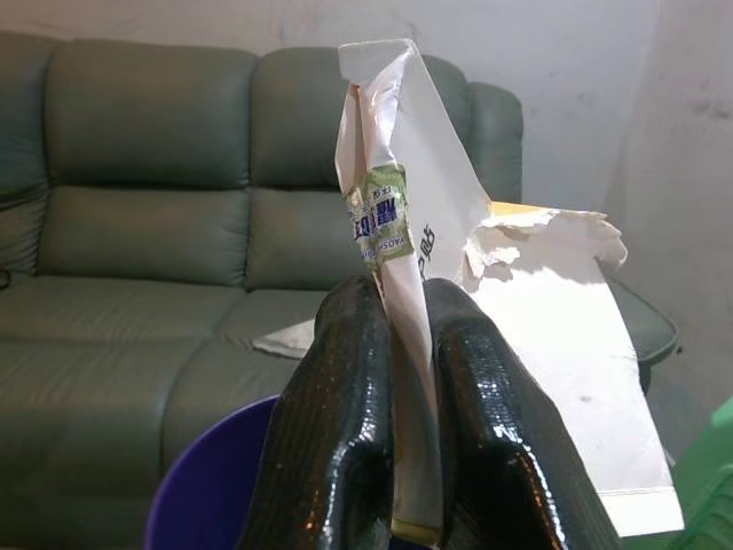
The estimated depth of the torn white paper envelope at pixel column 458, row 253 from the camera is 6 inches.
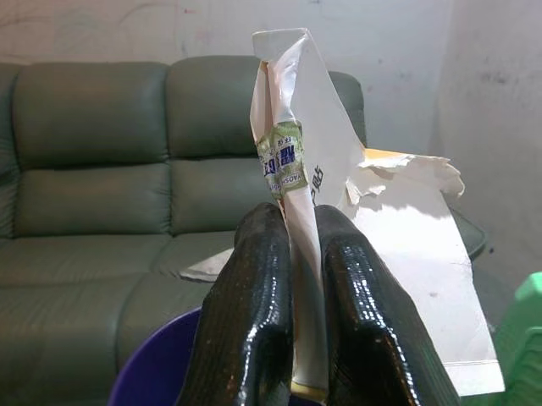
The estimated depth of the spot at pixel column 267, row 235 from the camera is 3 inches.
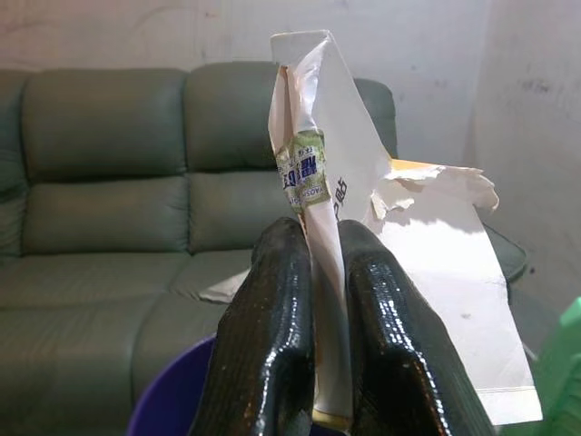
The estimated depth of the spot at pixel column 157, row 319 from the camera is 32 inches.
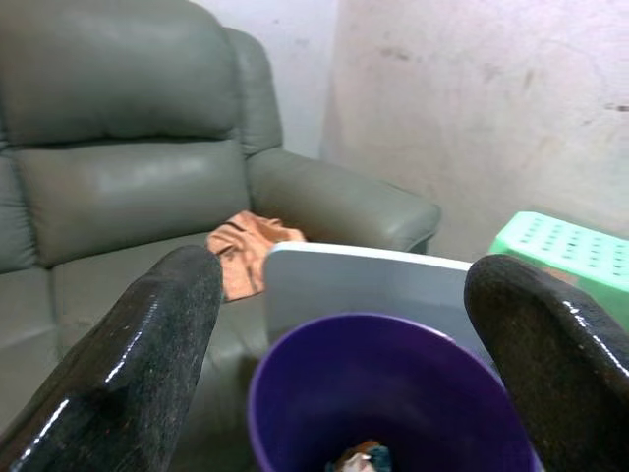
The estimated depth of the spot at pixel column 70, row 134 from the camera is 34 inches.
